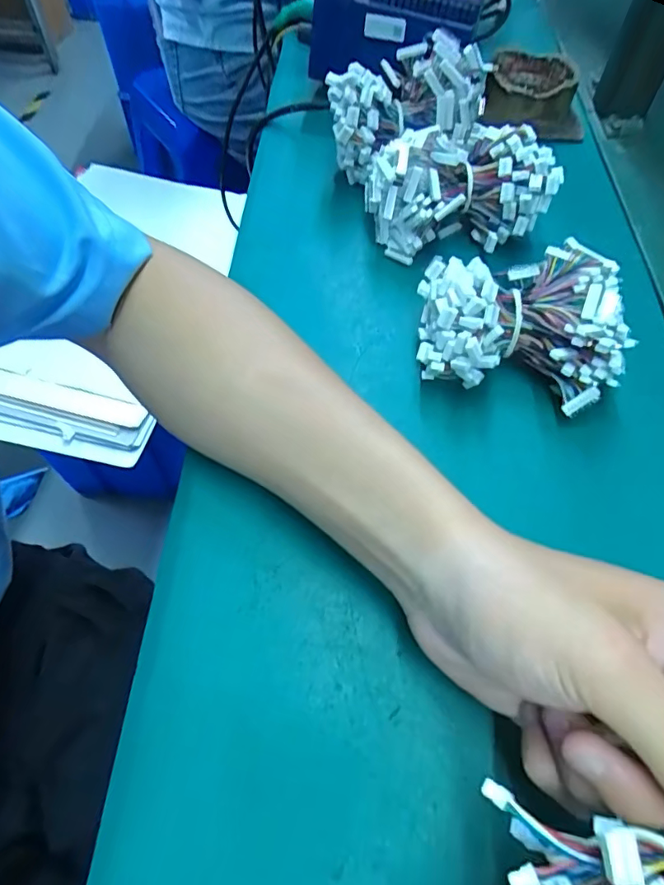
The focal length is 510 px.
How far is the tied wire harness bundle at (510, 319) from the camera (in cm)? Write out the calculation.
Endpoints: (419, 340), (635, 340)
Actual size ≈ 13.2 cm
Size in pixels = 635 - 419 = 216 px
Distance = focal length * actual size / size in pixels = 510 * 13.2 / 216 = 31.2 cm
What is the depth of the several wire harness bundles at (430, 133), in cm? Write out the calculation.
Endpoints: (398, 51), (496, 247)
Actual size ≈ 16.0 cm
Size in pixels = sqrt((496 - 398)^2 + (247 - 51)^2) = 219 px
Distance = focal length * actual size / size in pixels = 510 * 16.0 / 219 = 37.3 cm
